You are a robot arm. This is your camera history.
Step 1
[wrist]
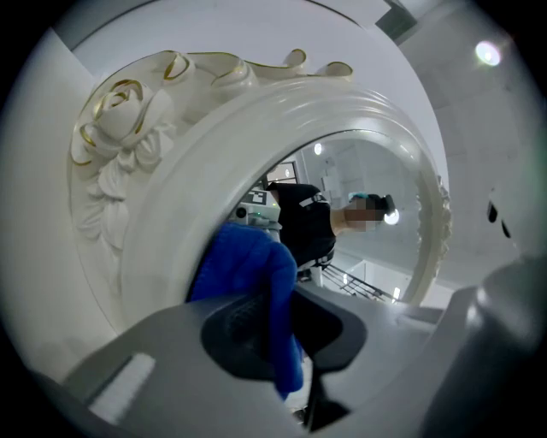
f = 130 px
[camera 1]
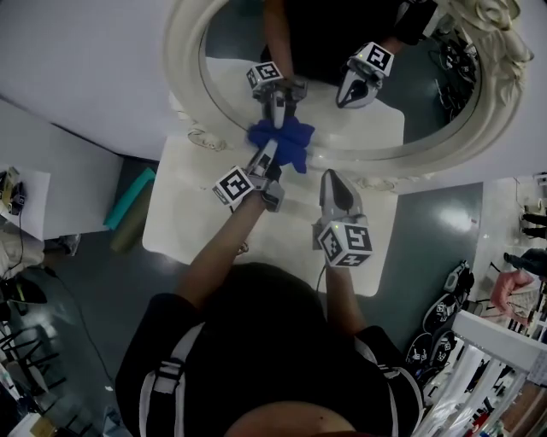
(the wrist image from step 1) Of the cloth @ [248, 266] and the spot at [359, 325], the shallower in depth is the spot at [359, 325].
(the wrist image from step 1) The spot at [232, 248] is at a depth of 81 mm.
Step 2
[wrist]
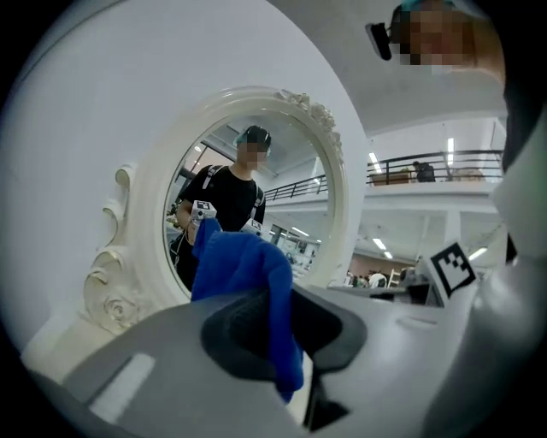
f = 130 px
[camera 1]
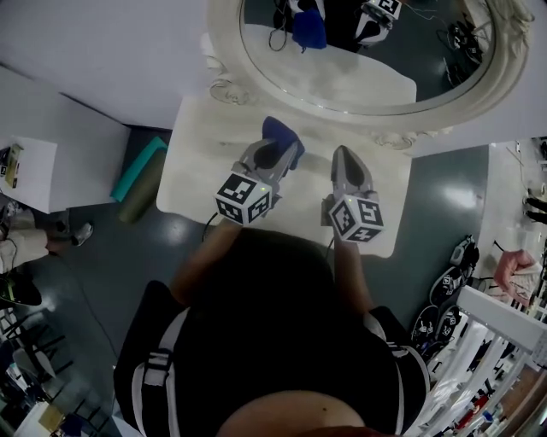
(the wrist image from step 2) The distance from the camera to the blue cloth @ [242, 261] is 83 mm.
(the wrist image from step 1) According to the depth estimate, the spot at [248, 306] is 54 mm from the camera.
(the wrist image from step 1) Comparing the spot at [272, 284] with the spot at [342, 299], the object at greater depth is the spot at [272, 284].
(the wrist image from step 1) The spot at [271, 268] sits 77 mm from the camera.
